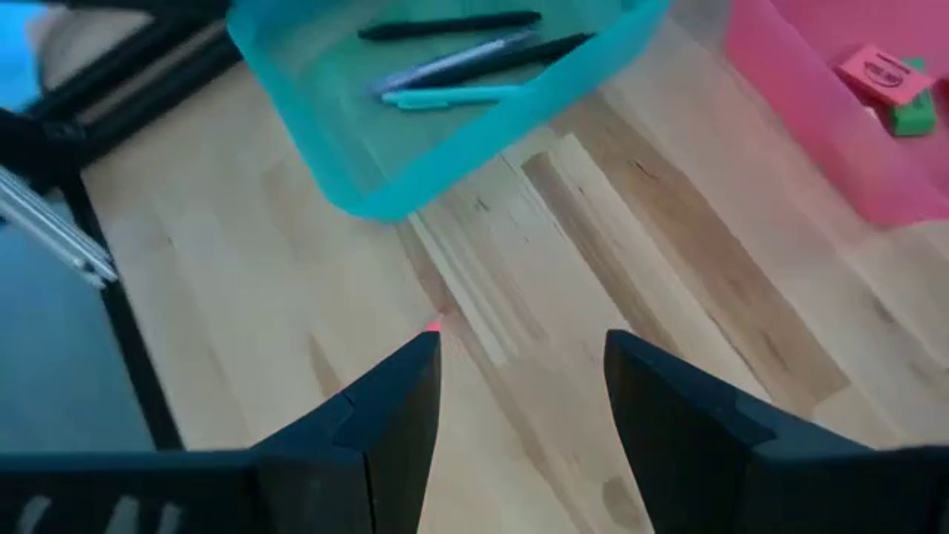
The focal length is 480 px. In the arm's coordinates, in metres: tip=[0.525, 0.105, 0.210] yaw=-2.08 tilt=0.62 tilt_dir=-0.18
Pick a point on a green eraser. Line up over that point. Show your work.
Green eraser: at (914, 116)
Spot straight below the gripper: (574, 369)
Offset right in the image ~ 0.212 m
Offset up in the image ~ 0.153 m
Image right, in the arm's axes = (cos(yaw), sin(yaw)) = (cos(-2.08), sin(-2.08)) = (-0.487, -0.873)
Image up, in the arm's axes = (-sin(yaw), cos(yaw)) = (0.873, -0.487)
Move = offset right * image right + offset up * image up = 0.212 * (-0.487, -0.873) + 0.153 * (0.873, -0.487) = (0.030, -0.260) m
Goal = tip + move = (0.525, 0.105) + (0.030, -0.260) = (0.555, -0.155) m
Distance to move = sqrt(0.030**2 + (-0.260)**2) = 0.262 m
Lined up already (within 0.02 m)? 0.262 >= 0.02, so no
